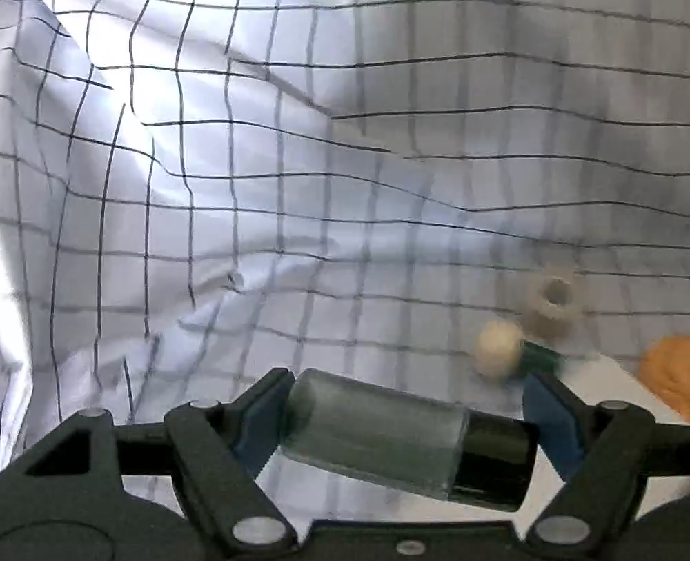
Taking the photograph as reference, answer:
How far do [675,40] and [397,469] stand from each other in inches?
14.23

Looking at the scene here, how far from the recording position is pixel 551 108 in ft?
1.115

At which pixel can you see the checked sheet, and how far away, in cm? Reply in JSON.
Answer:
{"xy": [202, 120], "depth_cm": 34.8}

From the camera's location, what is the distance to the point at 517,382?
0.308 meters

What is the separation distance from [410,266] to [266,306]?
114 millimetres

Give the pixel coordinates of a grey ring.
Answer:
[554,303]

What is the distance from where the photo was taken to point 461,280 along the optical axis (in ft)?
1.247

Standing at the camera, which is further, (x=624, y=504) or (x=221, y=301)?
(x=221, y=301)

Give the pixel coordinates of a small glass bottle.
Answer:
(402, 448)

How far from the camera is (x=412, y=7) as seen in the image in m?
0.304

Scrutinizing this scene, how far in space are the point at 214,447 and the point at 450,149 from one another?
1.072 ft

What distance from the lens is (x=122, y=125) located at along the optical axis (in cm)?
35.2

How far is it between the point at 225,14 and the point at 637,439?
14.63 inches

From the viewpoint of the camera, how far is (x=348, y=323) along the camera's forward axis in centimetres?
35.7

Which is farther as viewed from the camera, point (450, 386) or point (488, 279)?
point (488, 279)

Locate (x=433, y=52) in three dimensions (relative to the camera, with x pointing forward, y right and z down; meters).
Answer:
(0.322, 0.058, -0.155)

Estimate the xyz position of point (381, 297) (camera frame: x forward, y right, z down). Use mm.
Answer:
(373, 27, 13)

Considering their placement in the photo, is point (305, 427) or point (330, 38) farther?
point (330, 38)

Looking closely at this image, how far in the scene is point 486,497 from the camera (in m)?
0.118

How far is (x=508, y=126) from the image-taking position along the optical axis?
35.4cm
